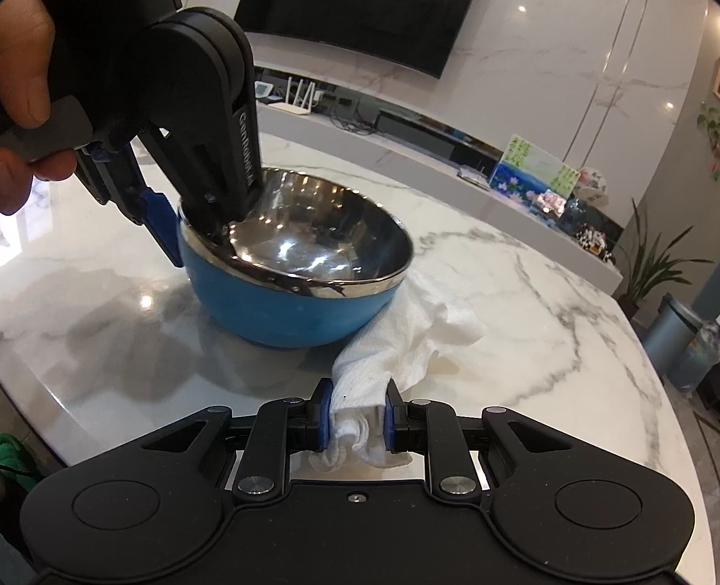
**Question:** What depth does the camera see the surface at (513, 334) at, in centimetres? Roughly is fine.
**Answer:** Around 29 cm.

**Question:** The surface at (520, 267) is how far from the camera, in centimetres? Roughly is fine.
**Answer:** Around 44 cm.

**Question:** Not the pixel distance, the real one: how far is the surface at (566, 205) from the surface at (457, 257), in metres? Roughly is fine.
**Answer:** Around 1.35 m.

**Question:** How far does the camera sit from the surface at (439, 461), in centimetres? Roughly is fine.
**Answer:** Around 6 cm.

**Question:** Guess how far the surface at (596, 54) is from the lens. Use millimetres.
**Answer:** Around 1034 mm.

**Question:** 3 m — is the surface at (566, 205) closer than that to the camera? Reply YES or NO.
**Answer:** YES.

